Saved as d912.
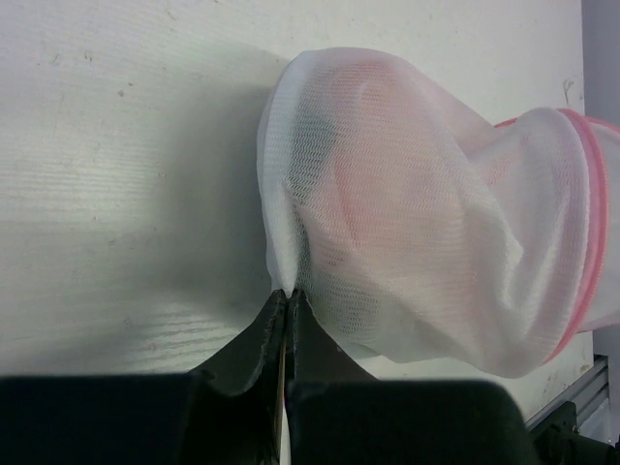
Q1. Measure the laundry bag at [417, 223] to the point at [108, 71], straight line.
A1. ~14.6 centimeters

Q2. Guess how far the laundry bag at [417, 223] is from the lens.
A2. ~13.0 centimeters

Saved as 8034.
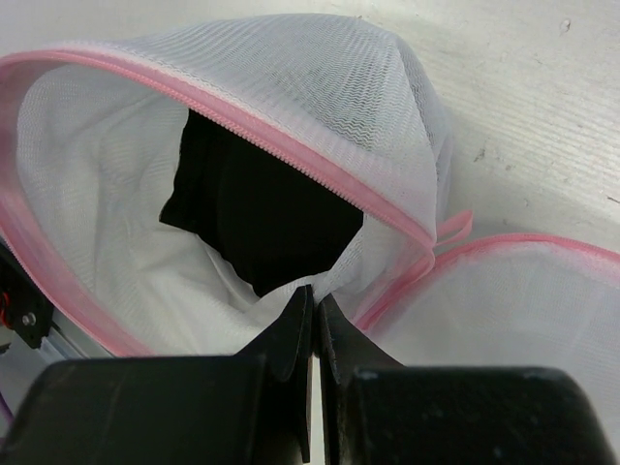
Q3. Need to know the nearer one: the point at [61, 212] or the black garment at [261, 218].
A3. the point at [61, 212]

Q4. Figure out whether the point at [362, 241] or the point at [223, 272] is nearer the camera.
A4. the point at [362, 241]

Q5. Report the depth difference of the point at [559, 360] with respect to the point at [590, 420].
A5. ~15.1 centimeters

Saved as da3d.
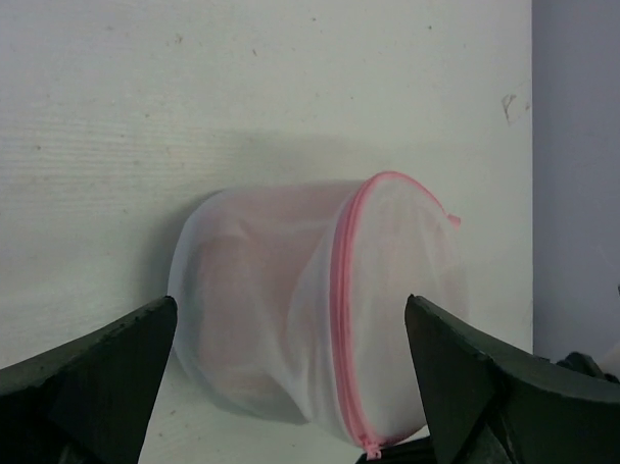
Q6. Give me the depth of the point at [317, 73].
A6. ~34.4 centimeters

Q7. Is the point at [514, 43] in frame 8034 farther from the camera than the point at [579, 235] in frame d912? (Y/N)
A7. Y

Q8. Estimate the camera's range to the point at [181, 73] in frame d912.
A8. ~18.5 centimeters

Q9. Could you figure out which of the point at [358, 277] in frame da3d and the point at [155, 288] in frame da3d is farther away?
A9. the point at [155, 288] in frame da3d

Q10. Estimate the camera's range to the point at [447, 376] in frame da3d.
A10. ~10.4 centimeters

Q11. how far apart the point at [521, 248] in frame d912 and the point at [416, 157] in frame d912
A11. ~4.9 centimeters

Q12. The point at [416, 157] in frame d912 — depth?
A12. ~13.1 centimeters

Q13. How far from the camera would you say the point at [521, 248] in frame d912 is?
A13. ~13.2 centimeters

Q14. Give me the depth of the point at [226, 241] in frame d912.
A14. ~19.7 centimeters

